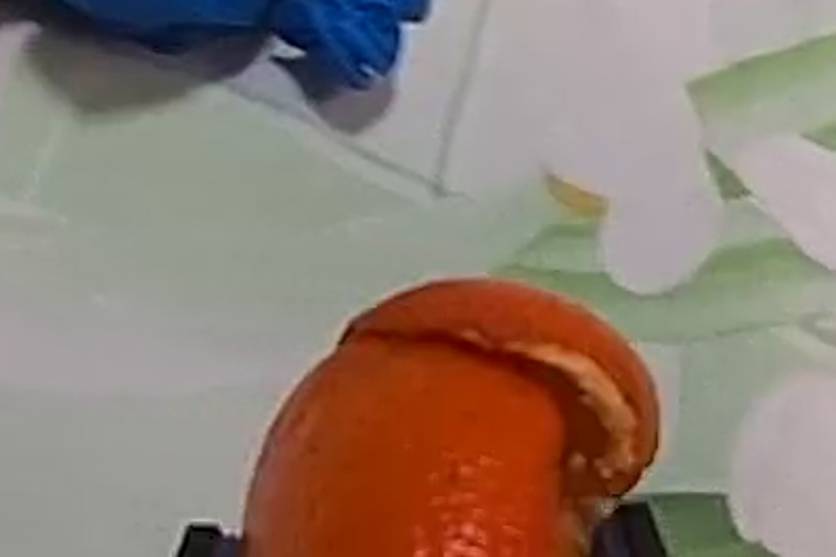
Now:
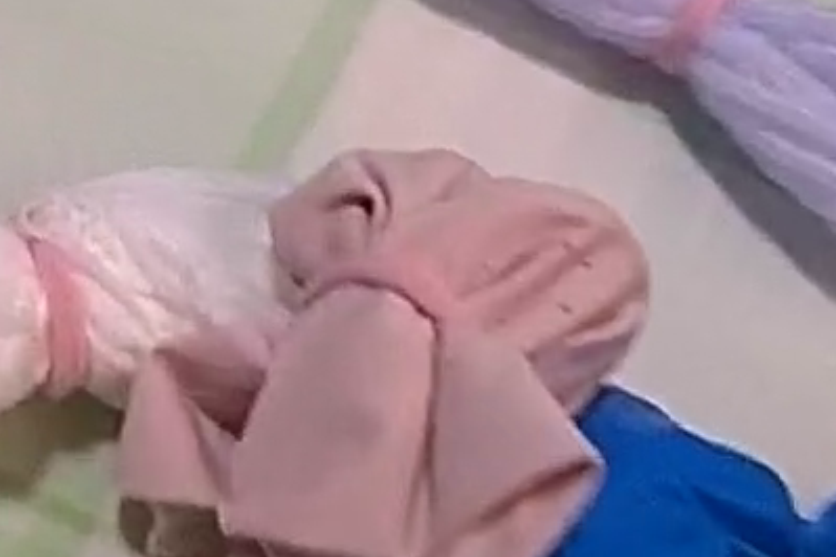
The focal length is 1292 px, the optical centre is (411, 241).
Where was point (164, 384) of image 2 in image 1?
out of view
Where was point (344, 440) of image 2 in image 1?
out of view
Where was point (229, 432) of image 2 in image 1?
out of view
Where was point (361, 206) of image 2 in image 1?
out of view
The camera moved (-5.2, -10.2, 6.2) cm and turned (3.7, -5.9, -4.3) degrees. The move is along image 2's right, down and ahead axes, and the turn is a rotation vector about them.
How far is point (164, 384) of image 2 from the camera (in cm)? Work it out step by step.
Match in image 1: out of view, so can't triangulate
Estimated depth ≈ 17.1 cm
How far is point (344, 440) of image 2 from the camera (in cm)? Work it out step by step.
Match in image 1: out of view, so can't triangulate
Estimated depth ≈ 15.9 cm
